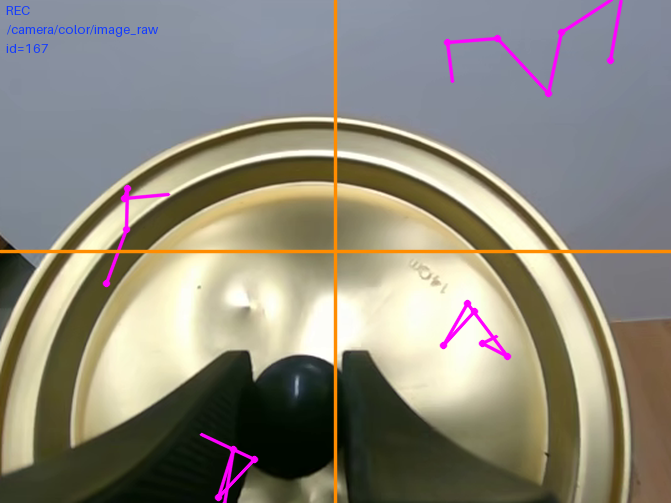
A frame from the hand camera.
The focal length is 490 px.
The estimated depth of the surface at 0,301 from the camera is 2.13 metres.
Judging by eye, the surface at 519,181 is 0.39 metres from the camera.
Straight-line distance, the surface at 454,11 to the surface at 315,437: 0.28 metres.
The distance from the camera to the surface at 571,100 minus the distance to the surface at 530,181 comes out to -0.06 metres.
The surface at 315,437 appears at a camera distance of 0.11 metres.
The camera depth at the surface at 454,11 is 0.30 metres.
